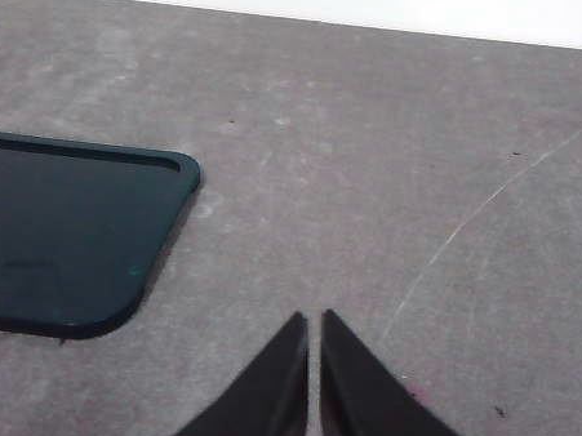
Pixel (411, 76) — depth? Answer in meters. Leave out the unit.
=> 0.565
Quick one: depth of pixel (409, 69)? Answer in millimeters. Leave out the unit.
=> 582
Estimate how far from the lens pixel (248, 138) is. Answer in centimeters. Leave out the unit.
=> 43.9
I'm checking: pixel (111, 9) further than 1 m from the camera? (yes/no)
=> no
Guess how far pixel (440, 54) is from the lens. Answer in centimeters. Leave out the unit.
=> 62.6
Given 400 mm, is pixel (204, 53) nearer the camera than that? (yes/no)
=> no
